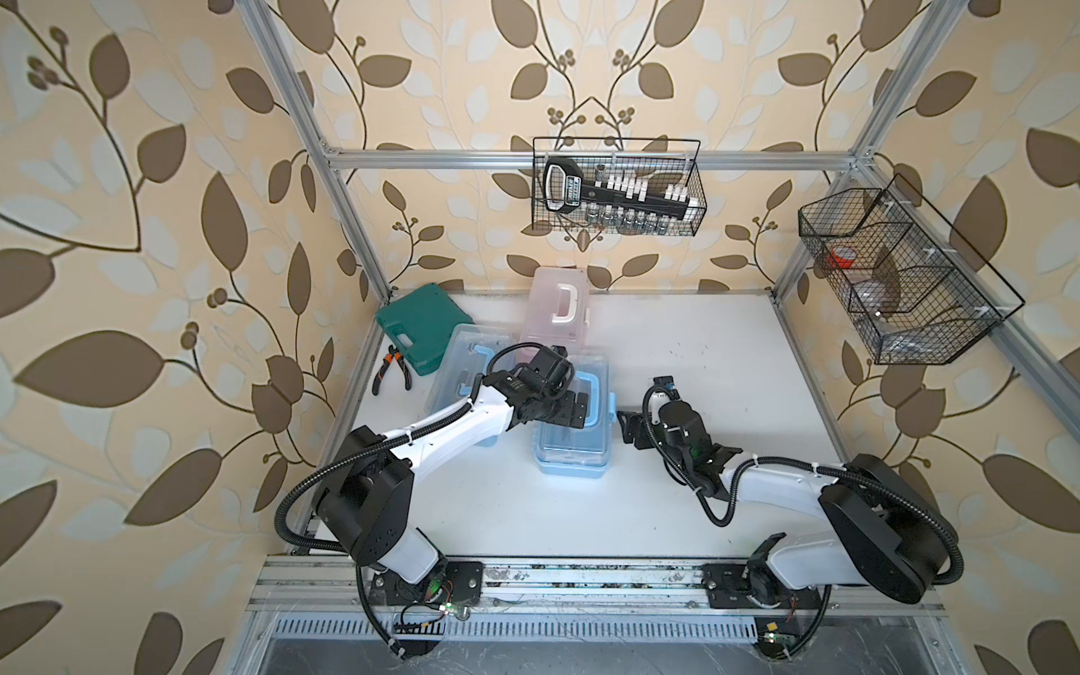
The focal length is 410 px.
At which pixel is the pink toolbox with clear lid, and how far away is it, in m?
(557, 309), 1.023 m
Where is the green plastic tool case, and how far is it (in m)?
(428, 316), 1.112 m
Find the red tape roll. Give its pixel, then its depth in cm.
(841, 256), 82.0 cm
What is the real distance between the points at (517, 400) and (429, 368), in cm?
48.3
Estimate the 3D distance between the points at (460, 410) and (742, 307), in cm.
94.3
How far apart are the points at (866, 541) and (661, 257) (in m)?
0.855
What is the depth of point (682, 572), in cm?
76.9
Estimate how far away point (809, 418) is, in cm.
97.1
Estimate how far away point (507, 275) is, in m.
1.214
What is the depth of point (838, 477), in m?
0.487
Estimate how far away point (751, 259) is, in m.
1.171
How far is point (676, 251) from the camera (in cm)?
114.5
